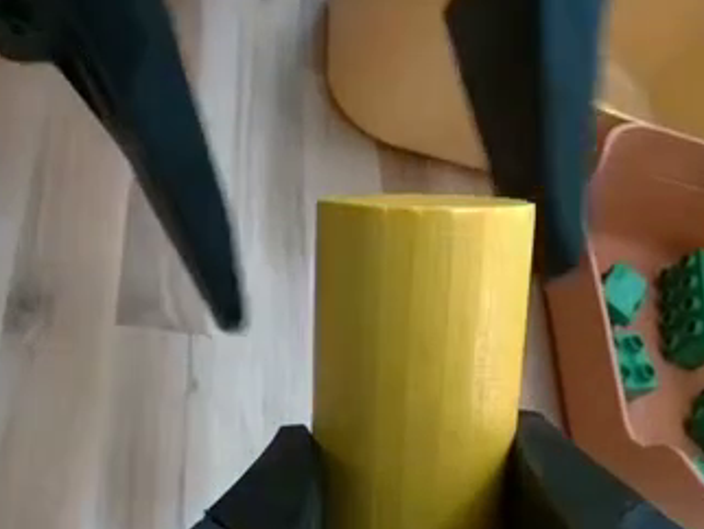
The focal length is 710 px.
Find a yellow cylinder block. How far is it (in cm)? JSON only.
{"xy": [420, 379], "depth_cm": 8.9}
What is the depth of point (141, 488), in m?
0.273
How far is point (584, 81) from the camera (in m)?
0.120
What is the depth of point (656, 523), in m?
0.070
